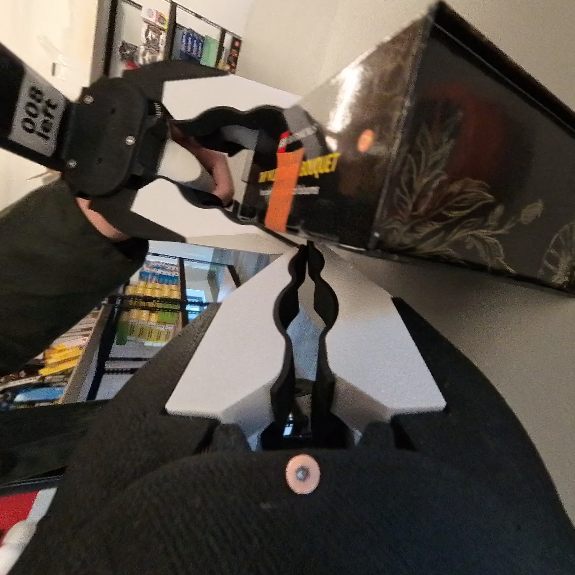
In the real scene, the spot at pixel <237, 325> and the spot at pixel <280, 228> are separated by 4.8 cm, point to point.
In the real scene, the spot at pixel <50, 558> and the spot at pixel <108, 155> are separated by 18.7 cm, point to point.
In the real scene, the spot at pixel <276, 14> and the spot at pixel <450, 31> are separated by 102.8 cm, point to point.
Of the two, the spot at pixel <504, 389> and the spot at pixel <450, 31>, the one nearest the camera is the spot at pixel <450, 31>.
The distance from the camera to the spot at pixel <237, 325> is 8.8 cm.
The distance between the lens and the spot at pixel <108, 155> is 17.6 cm.
